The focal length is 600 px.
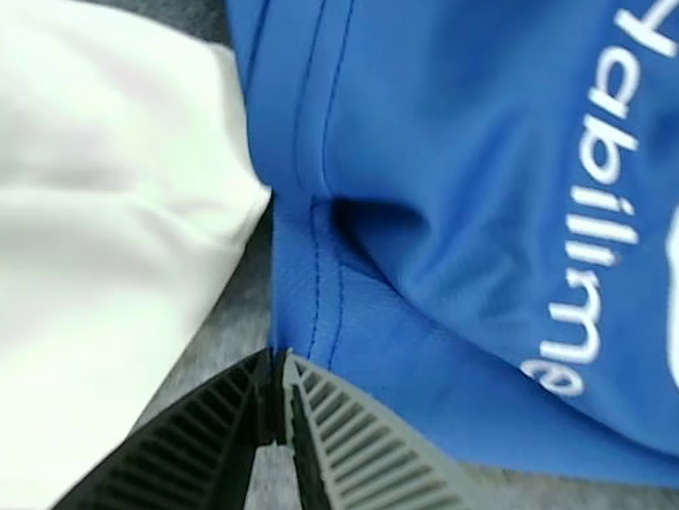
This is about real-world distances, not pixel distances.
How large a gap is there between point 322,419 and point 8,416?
0.302ft

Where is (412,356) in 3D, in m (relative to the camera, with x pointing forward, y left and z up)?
(0.167, -0.020, -0.028)

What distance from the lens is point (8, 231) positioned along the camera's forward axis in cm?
13.1

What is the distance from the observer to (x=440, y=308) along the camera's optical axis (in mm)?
151

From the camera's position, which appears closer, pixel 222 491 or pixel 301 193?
pixel 222 491

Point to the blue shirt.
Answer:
(481,157)

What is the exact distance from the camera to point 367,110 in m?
0.134

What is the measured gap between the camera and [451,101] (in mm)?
139

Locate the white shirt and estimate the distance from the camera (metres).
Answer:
(39, 223), 0.134 metres

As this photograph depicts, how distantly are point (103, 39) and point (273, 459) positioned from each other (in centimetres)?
12.2

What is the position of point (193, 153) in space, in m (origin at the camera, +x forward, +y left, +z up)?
(0.136, 0.033, 0.023)

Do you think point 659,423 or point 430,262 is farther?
point 659,423

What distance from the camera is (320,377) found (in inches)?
4.71

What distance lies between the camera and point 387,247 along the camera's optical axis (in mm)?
149

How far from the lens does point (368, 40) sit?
5.27 inches

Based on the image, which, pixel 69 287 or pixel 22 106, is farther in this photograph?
pixel 69 287

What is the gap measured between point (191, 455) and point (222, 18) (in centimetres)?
10.4

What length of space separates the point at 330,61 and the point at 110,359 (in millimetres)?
93

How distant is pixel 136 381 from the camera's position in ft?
0.533
